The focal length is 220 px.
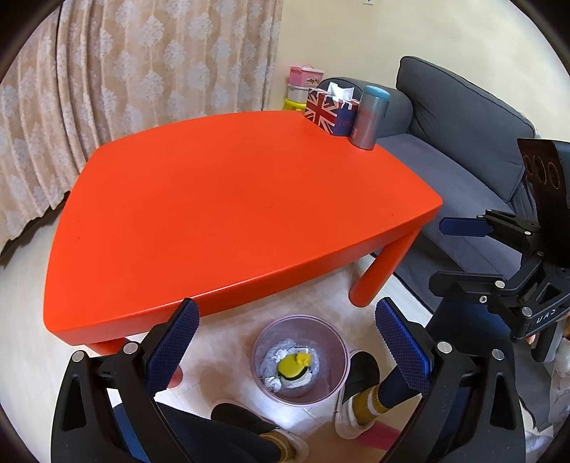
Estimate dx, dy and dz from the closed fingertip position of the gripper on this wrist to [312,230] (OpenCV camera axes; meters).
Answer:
(0.032, -0.048, 0.143)

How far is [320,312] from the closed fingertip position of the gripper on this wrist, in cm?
62.6

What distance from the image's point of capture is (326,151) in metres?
0.438

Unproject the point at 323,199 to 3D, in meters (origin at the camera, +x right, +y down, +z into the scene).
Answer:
(0.054, -0.063, 0.321)

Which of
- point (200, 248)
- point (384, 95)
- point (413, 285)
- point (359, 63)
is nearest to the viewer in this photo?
point (200, 248)

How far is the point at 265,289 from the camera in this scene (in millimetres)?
238

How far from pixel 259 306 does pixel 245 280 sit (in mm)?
518

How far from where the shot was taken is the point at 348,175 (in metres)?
0.383

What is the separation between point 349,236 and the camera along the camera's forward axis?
0.276 m

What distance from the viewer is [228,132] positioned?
45.1cm

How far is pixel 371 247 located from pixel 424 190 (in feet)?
0.776

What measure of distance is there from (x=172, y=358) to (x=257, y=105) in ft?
5.199

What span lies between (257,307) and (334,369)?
32.9 centimetres

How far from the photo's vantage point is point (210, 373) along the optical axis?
0.527 meters

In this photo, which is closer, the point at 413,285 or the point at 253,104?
the point at 413,285

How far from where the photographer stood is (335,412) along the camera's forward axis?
48.3 centimetres

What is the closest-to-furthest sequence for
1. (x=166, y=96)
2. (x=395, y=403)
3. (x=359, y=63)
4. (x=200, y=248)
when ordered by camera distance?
(x=200, y=248) < (x=395, y=403) < (x=166, y=96) < (x=359, y=63)

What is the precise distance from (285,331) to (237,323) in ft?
0.638

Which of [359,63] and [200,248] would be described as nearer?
[200,248]

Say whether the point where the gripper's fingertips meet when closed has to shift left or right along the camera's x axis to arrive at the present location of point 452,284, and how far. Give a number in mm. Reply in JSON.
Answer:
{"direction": "right", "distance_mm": 103}

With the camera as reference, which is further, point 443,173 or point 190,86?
point 190,86

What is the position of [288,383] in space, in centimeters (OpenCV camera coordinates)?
(0.2, 37.8, 49.8)

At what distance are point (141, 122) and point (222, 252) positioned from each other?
1.156 meters

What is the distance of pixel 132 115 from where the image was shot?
0.801 m

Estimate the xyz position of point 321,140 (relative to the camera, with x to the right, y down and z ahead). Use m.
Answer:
(0.081, -0.242, 0.480)

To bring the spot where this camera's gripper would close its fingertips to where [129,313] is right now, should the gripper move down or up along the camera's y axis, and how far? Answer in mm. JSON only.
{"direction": "down", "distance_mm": 37}

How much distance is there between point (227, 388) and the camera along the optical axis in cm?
50.4
